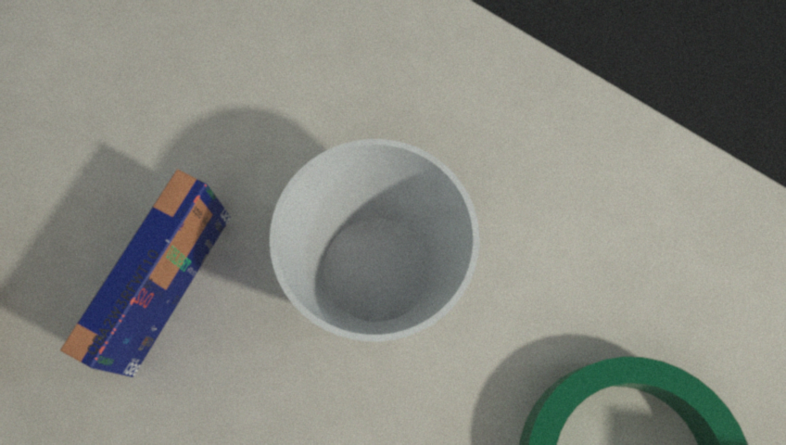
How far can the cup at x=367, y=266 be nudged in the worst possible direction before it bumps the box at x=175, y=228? 4.0 centimetres
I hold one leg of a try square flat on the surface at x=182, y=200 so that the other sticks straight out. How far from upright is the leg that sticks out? 0°
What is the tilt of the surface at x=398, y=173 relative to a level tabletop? 77°
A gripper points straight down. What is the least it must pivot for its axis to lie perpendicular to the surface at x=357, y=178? 77°
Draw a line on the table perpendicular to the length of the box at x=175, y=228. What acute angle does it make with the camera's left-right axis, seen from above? 26°
